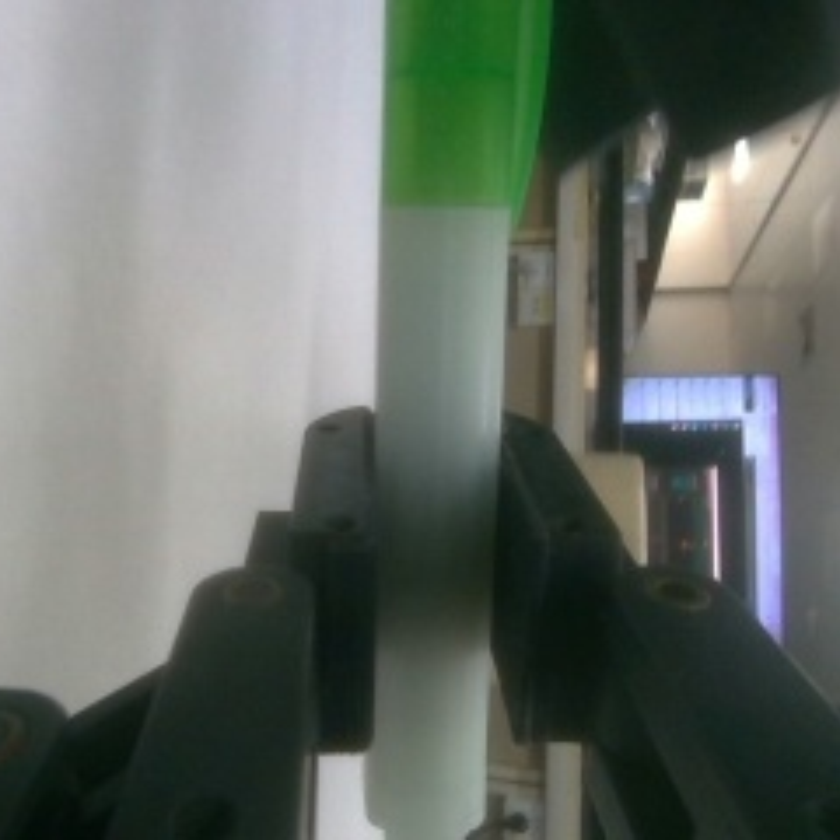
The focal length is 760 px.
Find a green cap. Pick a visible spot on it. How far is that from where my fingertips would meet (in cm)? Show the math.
Where the fingertips would meet: pixel (416, 464), depth ~ 11.2 cm
Green cap: pixel (463, 106), depth ~ 7.4 cm
Forward = object depth - fingertip depth = 7.4 - 11.2 = -3.8 cm
Right of the fingertips ~ 0.2 cm
Down from the fingertips ~ -3.7 cm
Straight-line distance = sqrt(forward**2 + right**2 + down**2) = sqrt((-3.8)**2 + 0.2**2 + (-3.7)**2) = 5.3 cm
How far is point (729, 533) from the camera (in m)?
1.738
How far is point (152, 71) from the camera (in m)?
0.170
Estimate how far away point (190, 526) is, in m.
0.188
